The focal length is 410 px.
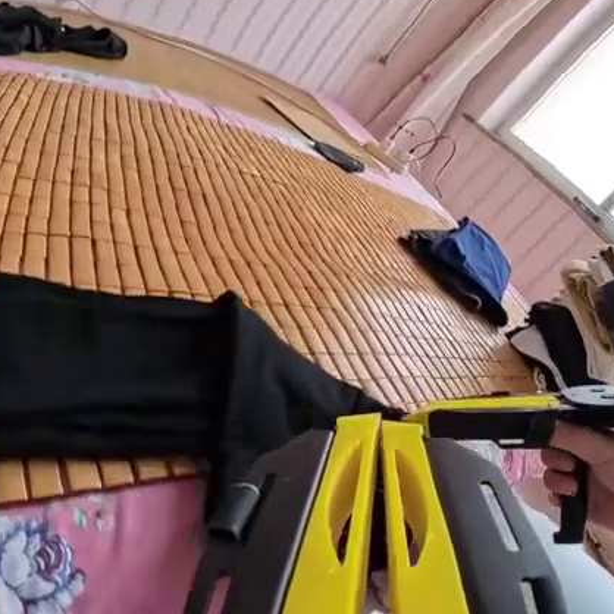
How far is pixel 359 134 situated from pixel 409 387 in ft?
4.283

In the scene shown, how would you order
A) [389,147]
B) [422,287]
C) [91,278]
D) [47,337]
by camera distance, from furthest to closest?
[389,147] → [422,287] → [91,278] → [47,337]

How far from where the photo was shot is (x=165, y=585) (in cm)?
18.5

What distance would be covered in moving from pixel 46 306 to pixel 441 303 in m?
0.573

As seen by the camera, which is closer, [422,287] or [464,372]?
[464,372]

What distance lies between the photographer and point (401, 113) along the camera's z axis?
1875mm

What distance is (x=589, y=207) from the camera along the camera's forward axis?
1411mm

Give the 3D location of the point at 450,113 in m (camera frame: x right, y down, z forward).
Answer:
(0.630, -0.954, 1.839)

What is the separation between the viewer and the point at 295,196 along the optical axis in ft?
2.269

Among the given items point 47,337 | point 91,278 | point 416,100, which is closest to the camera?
point 47,337

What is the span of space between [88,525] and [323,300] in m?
0.345

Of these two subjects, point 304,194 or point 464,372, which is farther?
point 304,194

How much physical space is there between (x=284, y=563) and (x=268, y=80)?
167.8cm

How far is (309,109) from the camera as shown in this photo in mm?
1385

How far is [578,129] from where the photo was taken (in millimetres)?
1537

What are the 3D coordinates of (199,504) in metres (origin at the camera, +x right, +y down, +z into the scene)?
(-0.069, 0.113, 0.226)

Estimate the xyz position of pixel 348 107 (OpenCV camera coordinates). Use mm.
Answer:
(163, -956, 1905)

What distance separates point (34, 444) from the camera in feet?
0.650

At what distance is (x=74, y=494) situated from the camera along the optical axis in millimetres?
194

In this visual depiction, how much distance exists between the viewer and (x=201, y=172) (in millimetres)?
582

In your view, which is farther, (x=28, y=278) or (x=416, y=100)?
(x=416, y=100)

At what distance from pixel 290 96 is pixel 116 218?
1.208m

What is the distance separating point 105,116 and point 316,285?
0.431m
